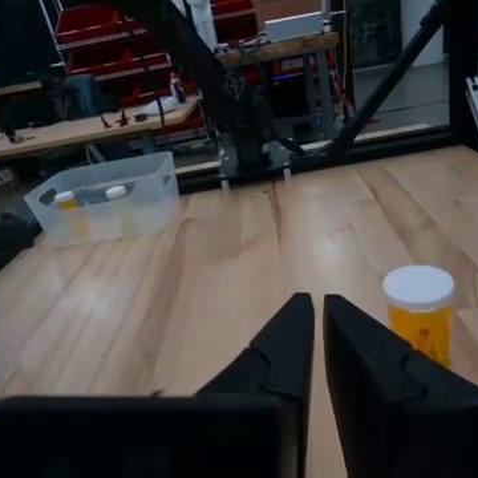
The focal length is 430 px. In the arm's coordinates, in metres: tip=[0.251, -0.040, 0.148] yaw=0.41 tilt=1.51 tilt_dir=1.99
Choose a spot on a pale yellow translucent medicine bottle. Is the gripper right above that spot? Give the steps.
Pale yellow translucent medicine bottle: at (418, 286)
Going straight down, the gripper lands: below the picture
Gap right in the picture ~ 0.065 m
Gap up in the picture ~ 0.156 m
Picture right, in the arm's axes = (cos(yaw), sin(yaw)) = (cos(0.41), sin(0.41)) = (0.917, 0.399)
Picture up, in the arm's axes = (-sin(yaw), cos(yaw)) = (-0.399, 0.917)
Move = gap right * picture right + gap up * picture up = 0.065 * (0.917, 0.399) + 0.156 * (-0.399, 0.917) = (-0.003, 0.169) m
New position = tip + move = (0.251, -0.040) + (-0.003, 0.169) = (0.248, 0.129) m
Distance to move = sqrt((-0.003)**2 + 0.169**2) = 0.169 m
Lined up (within 0.02 m)? 0.169 >= 0.02, so no
